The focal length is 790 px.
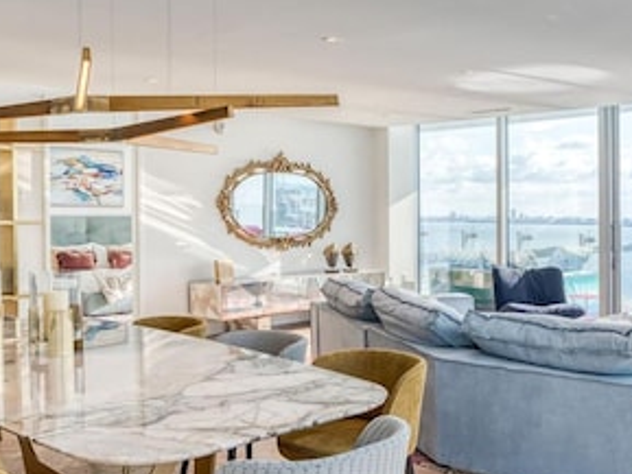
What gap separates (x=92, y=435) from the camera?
207 cm

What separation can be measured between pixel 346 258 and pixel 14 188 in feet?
13.1

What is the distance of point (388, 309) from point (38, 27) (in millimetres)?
2621

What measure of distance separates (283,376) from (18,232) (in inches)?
192

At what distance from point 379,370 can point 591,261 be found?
19.5ft

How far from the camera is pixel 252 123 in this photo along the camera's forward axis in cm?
884

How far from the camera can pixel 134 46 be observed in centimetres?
521

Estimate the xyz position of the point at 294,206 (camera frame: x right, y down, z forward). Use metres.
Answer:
(-0.25, -0.35, 9.29)

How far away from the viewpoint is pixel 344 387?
2.57 metres

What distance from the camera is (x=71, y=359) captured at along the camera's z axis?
3.18 meters

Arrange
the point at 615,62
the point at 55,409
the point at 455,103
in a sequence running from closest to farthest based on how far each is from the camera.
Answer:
the point at 55,409
the point at 615,62
the point at 455,103

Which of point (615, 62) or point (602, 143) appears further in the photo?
point (602, 143)

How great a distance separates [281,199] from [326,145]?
38.5 inches

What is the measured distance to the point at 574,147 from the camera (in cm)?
871

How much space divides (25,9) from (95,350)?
2.04 metres

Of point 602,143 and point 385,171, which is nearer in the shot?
point 602,143

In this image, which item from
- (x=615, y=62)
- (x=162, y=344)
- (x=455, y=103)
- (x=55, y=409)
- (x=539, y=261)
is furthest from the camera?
(x=539, y=261)

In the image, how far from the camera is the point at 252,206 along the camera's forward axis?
29.1 feet

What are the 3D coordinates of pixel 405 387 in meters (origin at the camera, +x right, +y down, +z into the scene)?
(0.34, 0.57, 2.94)

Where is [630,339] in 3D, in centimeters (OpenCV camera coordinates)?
(134, 44, 330)

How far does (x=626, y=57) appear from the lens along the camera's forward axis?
5253 millimetres

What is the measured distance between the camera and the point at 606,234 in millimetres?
8388

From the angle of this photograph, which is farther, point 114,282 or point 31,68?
point 114,282
